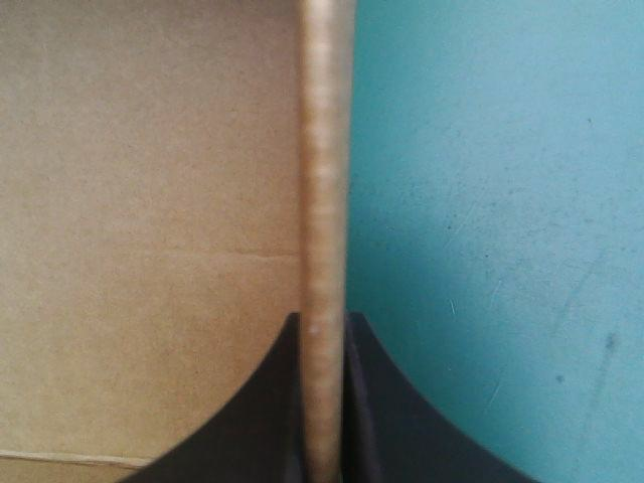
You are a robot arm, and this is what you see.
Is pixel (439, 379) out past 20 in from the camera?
no

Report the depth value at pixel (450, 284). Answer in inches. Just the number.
13.5

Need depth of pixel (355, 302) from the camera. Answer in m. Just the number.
0.360

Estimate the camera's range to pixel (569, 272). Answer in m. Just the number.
0.324

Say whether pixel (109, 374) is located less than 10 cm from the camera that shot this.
no

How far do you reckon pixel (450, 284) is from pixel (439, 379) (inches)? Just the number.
2.5

